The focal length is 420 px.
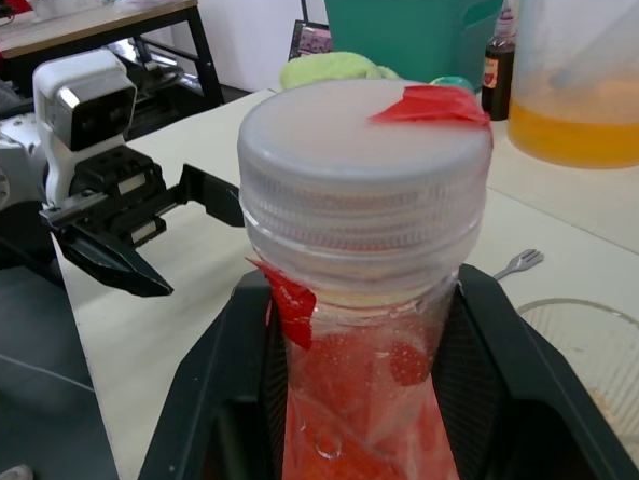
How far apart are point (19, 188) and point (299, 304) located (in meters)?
0.309

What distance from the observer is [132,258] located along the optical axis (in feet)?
0.710

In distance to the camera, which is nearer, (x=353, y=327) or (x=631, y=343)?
(x=353, y=327)

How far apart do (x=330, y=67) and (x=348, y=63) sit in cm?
3.2

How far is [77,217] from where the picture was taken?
23.3 cm

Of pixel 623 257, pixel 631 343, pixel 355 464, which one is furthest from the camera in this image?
pixel 623 257

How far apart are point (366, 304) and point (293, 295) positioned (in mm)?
12

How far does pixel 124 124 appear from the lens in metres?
0.256

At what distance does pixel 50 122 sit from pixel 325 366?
237 mm

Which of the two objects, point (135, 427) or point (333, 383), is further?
point (135, 427)

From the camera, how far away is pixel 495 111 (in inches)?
20.91

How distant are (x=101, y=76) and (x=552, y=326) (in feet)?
0.870

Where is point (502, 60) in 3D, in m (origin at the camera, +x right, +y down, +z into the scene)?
(0.216, -0.211, 0.496)

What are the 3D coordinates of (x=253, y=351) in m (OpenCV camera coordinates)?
(-0.009, 0.016, 0.061)

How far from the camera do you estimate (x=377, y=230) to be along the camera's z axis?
0.057 metres

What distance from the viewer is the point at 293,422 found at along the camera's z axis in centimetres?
9.0

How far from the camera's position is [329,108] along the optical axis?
7.3 centimetres

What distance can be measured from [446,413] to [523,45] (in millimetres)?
464

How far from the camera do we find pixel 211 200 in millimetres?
287

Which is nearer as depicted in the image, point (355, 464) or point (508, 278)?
point (355, 464)

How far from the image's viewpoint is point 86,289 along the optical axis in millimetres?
382

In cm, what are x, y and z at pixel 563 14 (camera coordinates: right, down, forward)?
(21.9, -20.3, 37.8)

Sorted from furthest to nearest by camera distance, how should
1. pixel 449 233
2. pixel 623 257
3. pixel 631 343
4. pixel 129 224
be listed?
pixel 623 257 > pixel 129 224 > pixel 631 343 > pixel 449 233
